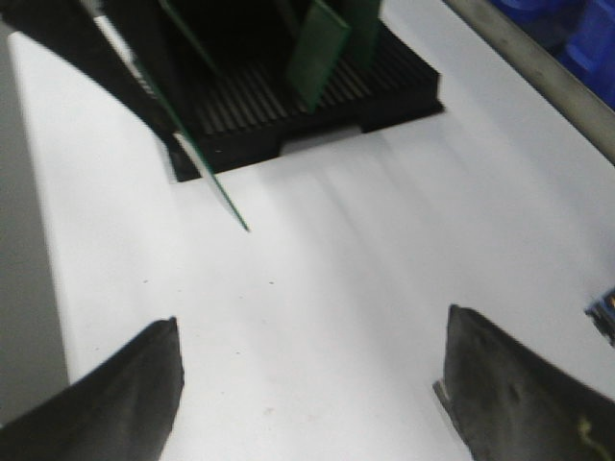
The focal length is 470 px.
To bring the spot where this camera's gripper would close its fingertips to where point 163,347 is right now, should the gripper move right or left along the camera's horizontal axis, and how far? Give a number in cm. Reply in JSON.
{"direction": "left", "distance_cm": 3.3}

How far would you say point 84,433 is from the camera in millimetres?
70

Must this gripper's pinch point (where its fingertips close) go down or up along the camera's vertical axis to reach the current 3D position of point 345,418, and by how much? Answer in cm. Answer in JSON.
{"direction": "down", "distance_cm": 9.4}

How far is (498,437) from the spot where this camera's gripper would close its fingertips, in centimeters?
4.4

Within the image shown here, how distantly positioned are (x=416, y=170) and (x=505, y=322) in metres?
0.151

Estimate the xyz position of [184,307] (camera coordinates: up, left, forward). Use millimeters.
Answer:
(-62, 86, 336)

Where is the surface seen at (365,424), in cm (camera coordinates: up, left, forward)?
(-13.0, -3.9, 30.2)

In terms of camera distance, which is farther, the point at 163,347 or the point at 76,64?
the point at 76,64

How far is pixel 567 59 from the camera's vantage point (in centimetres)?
47.1

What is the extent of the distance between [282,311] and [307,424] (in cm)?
7.7

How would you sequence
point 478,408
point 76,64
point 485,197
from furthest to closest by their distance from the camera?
point 485,197 → point 76,64 → point 478,408

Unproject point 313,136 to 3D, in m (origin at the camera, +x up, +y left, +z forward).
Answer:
(0.078, -0.008, 0.443)

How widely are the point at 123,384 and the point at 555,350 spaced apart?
33.8cm

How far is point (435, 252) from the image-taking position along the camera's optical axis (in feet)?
1.250

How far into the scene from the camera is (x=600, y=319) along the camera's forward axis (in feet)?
1.138

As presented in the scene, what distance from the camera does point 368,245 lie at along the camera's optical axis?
380mm

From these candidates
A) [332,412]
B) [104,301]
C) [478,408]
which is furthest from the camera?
[104,301]

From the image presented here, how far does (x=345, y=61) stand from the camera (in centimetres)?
45.3

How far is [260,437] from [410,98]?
0.320 metres

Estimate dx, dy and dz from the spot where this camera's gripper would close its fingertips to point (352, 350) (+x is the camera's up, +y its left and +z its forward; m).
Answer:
(-0.058, -0.030, 0.212)

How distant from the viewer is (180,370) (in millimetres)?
114

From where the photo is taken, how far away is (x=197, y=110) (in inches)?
15.95

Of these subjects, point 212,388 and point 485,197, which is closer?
point 212,388

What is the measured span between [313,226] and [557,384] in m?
0.310

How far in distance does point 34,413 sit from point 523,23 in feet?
1.875

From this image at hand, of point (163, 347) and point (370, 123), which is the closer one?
point (163, 347)

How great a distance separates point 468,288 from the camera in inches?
14.34
